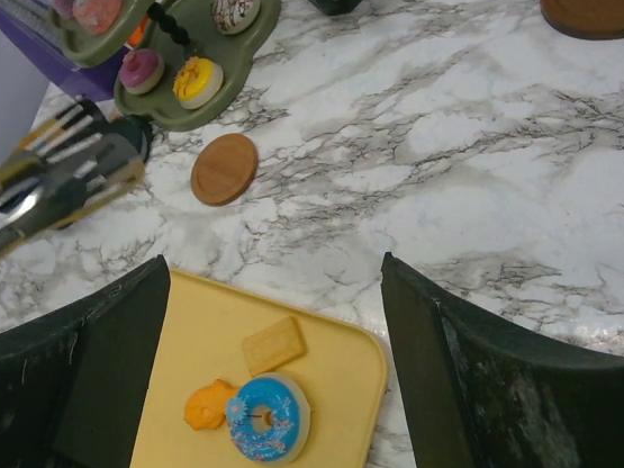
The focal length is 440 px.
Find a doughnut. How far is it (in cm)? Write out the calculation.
Location: (268, 414)
Endpoints: (240, 389), (301, 451)
Span in the image = √((301 - 240)² + (451 - 389)²) = 87 px
True span ≈ 6.7 cm
Distance from the camera = focal length · true span / span in the image = 440 · 6.7 / 87 = 33.9 cm
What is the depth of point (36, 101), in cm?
83.9
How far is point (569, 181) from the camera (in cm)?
33.3
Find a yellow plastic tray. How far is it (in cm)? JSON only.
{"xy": [340, 375], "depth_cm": 35.8}
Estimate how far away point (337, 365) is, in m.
0.361
